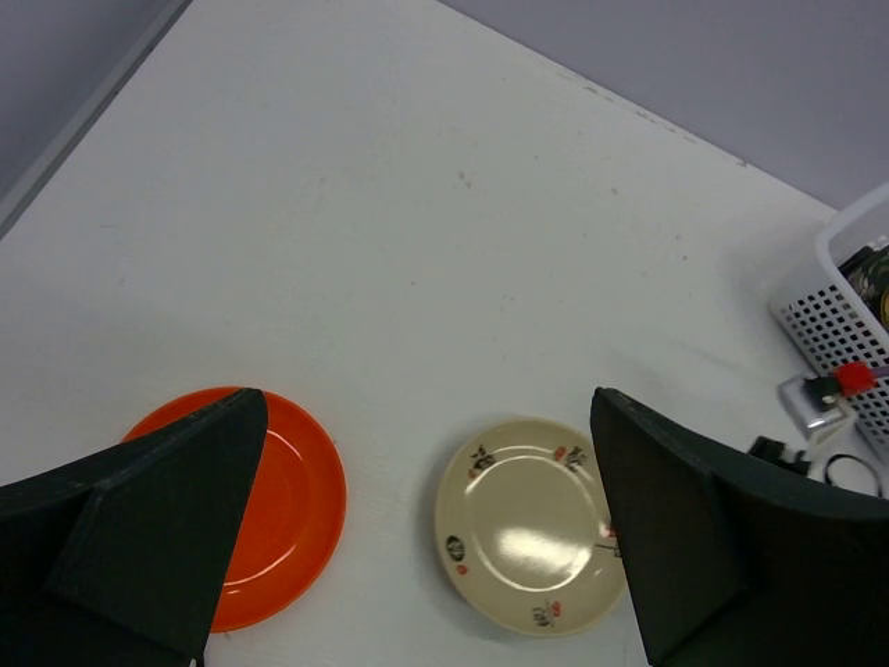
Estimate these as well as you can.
Q1. What's the depth of the orange plate seen at (292,527) in this frame?
A. 0.11 meters B. 0.20 meters C. 0.36 meters D. 0.06 meters
A1. C.

Q2. Is the round cream plate seen at (529,552) at a distance of less than 0.8 meters from the tips of the gripper fingers?
A. Yes B. No
A2. A.

Q3. How far must I translate sideways so my jaws align with the orange plate seen at (292,527)?
A. 0.10 meters to the left B. 0.10 meters to the right
A3. A.

